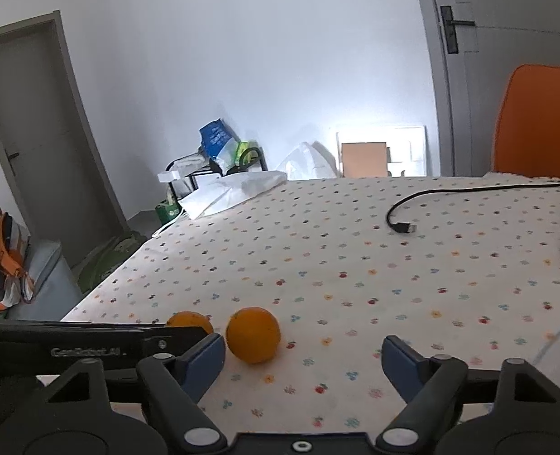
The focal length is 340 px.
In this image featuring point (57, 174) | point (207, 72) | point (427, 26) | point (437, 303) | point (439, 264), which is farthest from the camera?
point (57, 174)

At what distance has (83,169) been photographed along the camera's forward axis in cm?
232.4

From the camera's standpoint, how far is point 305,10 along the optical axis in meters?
1.44

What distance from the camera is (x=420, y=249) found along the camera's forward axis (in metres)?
0.30

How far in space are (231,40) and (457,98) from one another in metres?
1.22

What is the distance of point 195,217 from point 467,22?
1460mm

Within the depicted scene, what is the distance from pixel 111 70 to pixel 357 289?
2.58 meters

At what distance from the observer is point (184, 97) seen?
1989 mm

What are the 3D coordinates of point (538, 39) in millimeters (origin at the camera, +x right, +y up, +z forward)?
(1113, 884, 991)

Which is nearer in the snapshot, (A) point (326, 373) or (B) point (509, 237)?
(A) point (326, 373)

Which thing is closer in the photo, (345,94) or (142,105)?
(345,94)

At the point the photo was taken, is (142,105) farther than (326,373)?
Yes

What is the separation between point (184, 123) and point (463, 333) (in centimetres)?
217.5

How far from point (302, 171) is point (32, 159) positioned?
1.96m

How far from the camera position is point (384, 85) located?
58.23 inches

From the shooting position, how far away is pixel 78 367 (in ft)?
0.25

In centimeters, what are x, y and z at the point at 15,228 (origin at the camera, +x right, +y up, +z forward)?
(-130.6, 3.1, 128.5)

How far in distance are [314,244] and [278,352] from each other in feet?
0.47

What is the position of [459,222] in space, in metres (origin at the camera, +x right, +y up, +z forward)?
(0.187, 0.009, 0.320)

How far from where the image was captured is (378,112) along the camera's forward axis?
1562mm

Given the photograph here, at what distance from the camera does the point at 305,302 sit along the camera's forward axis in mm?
271

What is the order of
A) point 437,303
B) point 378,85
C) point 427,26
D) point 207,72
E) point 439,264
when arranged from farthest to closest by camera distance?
point 207,72, point 378,85, point 427,26, point 439,264, point 437,303

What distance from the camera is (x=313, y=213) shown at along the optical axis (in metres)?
0.42
